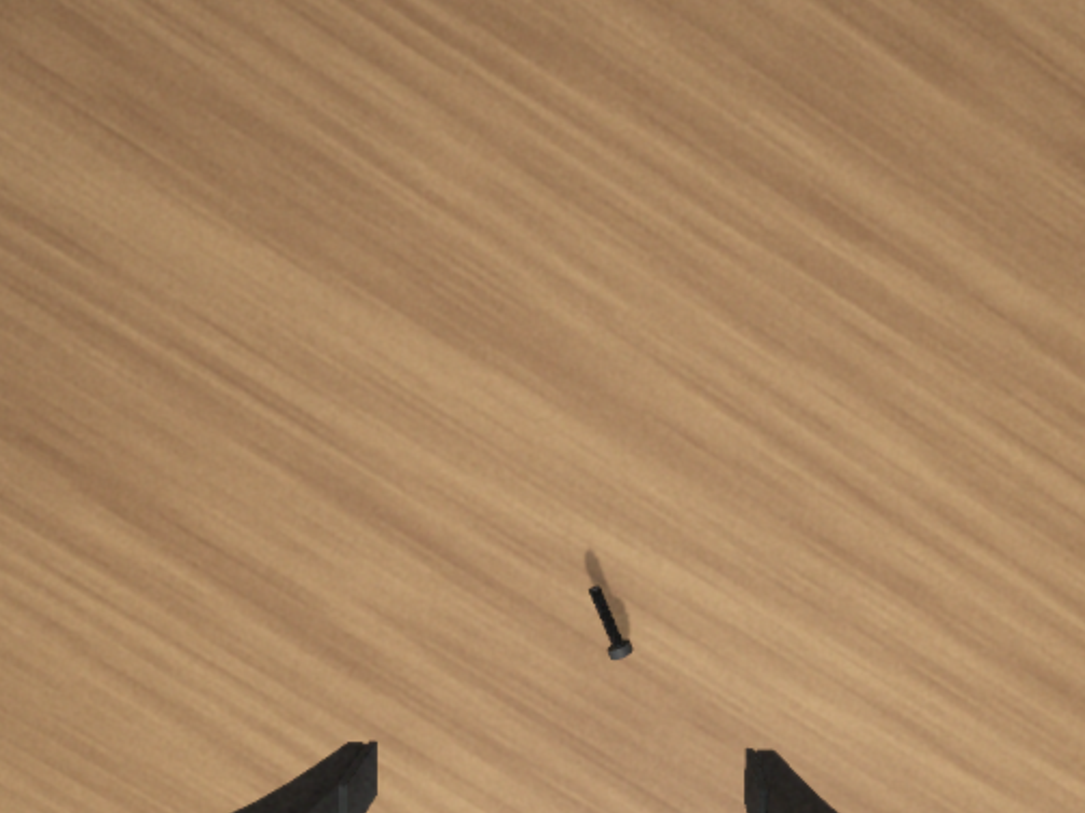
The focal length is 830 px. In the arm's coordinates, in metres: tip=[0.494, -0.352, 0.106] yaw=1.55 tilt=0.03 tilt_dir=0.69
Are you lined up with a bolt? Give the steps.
Bolt: pixel (609, 624)
Where the gripper would land: (586, 585)
Gap right in the image ≈ 0.007 m
Gap up in the image ≈ -0.011 m
Image right, in the arm's axes = (cos(yaw), sin(yaw)) = (cos(1.55), sin(1.55)) = (0.021, 1.000)
Image up, in the arm's axes = (-sin(yaw), cos(yaw)) = (-1.000, 0.021)
Move = gap right · image right + gap up · image up = 0.007 · (0.021, 1.000) + (-0.011) · (-1.000, 0.021) = (0.011, 0.007) m
Goal = tip + move = (0.494, -0.352) + (0.011, 0.007) = (0.505, -0.345) m
Length of the move = √(0.011² + 0.007²) = 0.013 m
Lined up (within 0.02 m)? 0.013 < 0.02, so yes
